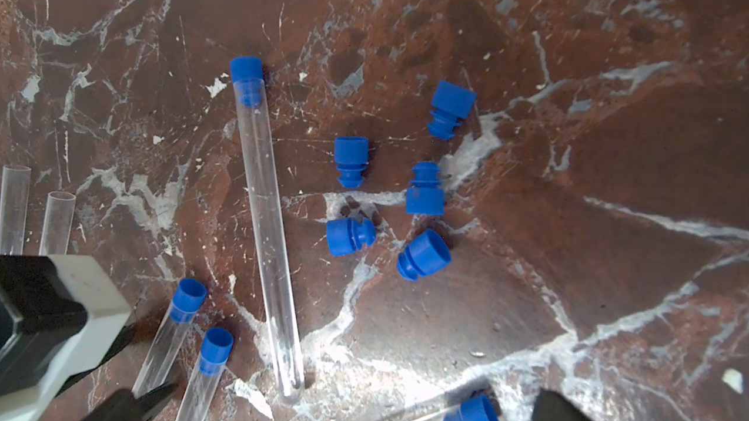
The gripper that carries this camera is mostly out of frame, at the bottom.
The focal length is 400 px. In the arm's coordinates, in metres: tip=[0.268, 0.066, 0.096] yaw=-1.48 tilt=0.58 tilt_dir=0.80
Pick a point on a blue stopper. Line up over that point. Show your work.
Blue stopper: pixel (425, 255)
Going straight down, the gripper lands at: (413, 294)
Error right in the image ≈ 0.008 m
Error up in the image ≈ 0.019 m
Image right, in the arm's axes = (cos(yaw), sin(yaw)) = (cos(-1.48), sin(-1.48)) = (0.091, -0.996)
Image up, in the arm's axes = (-sin(yaw), cos(yaw)) = (0.996, 0.091)
Move = error right × image right + error up × image up = 0.008 × (0.091, -0.996) + 0.019 × (0.996, 0.091) = (0.020, -0.006) m
Target = tip + move = (0.268, 0.066) + (0.020, -0.006) = (0.288, 0.060) m
Length of the move = √(0.020² + (-0.006)²) = 0.021 m
Lined up before the move (within 0.02 m)? 0.021 ≥ 0.02, so no
